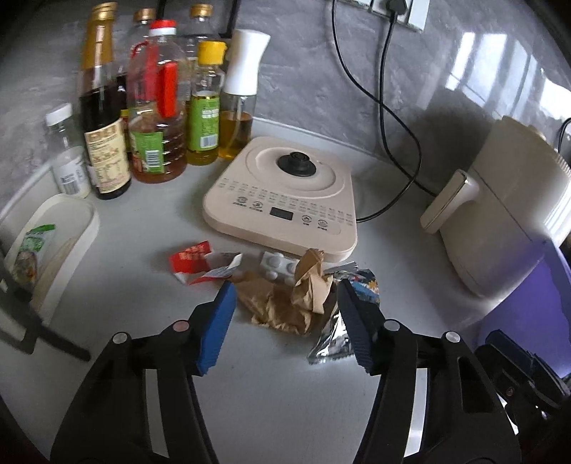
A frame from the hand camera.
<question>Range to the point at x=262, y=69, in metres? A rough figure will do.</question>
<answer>roughly 0.29 metres</answer>
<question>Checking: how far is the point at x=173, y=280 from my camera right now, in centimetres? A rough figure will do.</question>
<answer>roughly 18 centimetres</answer>
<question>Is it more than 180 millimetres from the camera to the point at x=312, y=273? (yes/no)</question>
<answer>no</answer>
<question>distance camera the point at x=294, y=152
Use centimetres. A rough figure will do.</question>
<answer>roughly 30 centimetres</answer>
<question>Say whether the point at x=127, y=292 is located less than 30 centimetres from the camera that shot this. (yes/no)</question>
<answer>yes</answer>
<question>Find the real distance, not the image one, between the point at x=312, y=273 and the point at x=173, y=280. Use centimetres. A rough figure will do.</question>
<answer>roughly 13 centimetres</answer>
